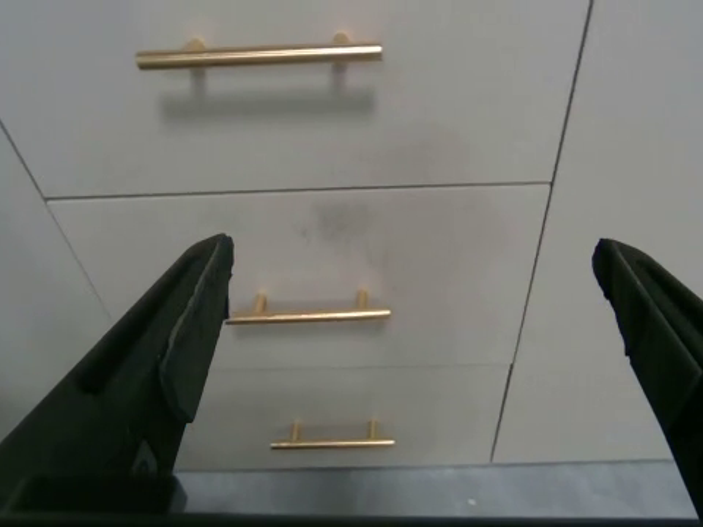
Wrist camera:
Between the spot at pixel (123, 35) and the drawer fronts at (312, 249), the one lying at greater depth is the drawer fronts at (312, 249).
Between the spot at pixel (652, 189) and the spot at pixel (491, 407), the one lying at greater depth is the spot at pixel (491, 407).
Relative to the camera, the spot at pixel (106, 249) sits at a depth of 41 centimetres.
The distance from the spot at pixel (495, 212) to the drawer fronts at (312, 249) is 16 centimetres.
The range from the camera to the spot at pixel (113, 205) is 38 centimetres.
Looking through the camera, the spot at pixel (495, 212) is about 39 centimetres away.
